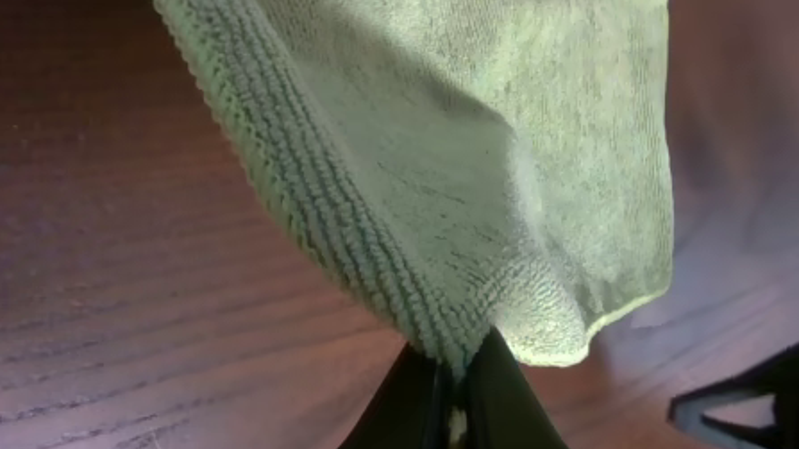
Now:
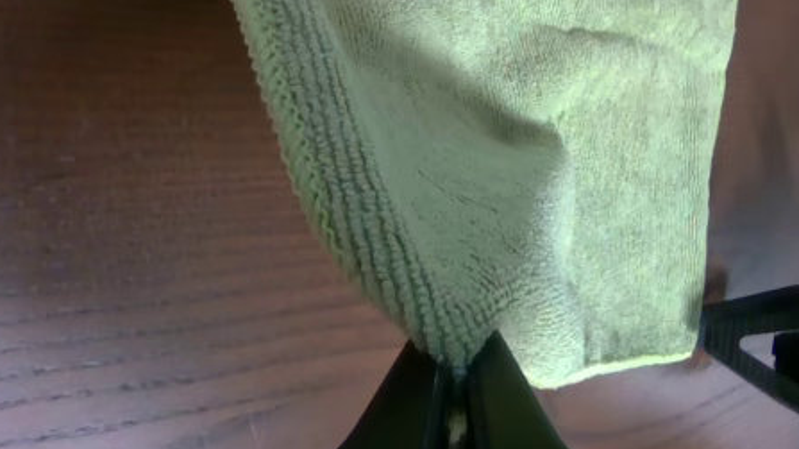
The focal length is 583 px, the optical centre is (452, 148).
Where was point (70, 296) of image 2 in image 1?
out of view
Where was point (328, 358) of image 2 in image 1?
[237, 363]
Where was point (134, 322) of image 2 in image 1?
[2, 349]
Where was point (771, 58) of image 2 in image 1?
[704, 11]
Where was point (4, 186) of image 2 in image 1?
out of view
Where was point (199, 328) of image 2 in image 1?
[81, 347]
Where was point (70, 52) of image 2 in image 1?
out of view
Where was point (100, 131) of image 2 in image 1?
out of view
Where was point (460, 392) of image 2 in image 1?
on the gripper
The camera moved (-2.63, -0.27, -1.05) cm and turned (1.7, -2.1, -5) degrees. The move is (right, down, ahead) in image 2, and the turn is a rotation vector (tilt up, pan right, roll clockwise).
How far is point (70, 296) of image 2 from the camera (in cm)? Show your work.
In image 1: out of view, so can't triangulate
Estimated depth ≈ 15.4 cm
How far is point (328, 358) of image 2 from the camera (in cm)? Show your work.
In image 1: (237, 363)
Lens distortion: small
With the camera's turn undone = (237, 363) rotated by (-1.7, 2.1, 5) degrees = (240, 361)
Parallax in x = 240 − 328 = -88 px
Pixels from centre = 240 − 452 = -212 px
Depth = (focal length × move right − pixels from centre × move ahead) / parallax = (583 × (-2.63) − (-212) × (-1.05)) / (-88) = (-1533.29 − 222.6) / (-88) = -1755.89 / (-88) = 20.0 cm
